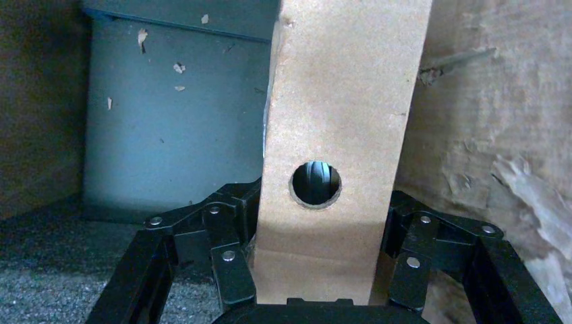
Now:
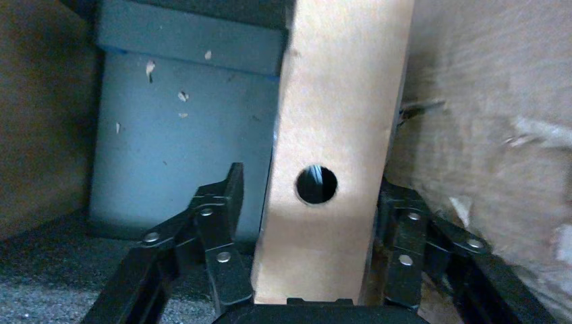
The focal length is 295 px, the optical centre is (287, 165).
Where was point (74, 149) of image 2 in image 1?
[65, 129]
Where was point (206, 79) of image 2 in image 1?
[203, 48]
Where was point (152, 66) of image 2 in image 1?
[144, 35]
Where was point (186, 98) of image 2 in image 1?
[182, 69]
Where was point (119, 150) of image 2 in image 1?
[112, 127]
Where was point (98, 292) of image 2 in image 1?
[94, 277]
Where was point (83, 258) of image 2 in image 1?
[76, 241]
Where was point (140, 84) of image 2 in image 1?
[132, 55]
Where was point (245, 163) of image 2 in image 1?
[246, 139]
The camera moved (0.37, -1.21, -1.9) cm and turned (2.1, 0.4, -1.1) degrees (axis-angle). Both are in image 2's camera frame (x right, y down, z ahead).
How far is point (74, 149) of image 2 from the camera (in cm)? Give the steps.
Match in image 1: (65, 129)
Lens distortion: small
Corrected for the turn = (65, 129) rotated by (-2.1, -0.4, 1.1) degrees = (63, 135)
Disparity in y = 135 − 149 = -14 px
Pixels from centre = 135 − 165 = -30 px
Depth = (focal length × move down − pixels from centre × move ahead) / disparity = (295 × (-1.21) − (-30) × (-1.9)) / (-14) = (-356.95 − 57) / (-14) = -413.95 / (-14) = 29.6 cm
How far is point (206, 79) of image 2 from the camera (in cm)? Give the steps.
Match in image 1: (203, 48)
Lens distortion: small
Corrected for the turn = (203, 48) rotated by (-2.1, -0.4, 1.1) degrees = (204, 59)
Disparity in y = 59 − 79 = -20 px
Pixels from centre = 59 − 165 = -106 px
Depth = (focal length × move down − pixels from centre × move ahead) / disparity = (295 × (-1.21) − (-106) × (-1.9)) / (-20) = (-356.95 − 201.4) / (-20) = -558.35 / (-20) = 27.9 cm
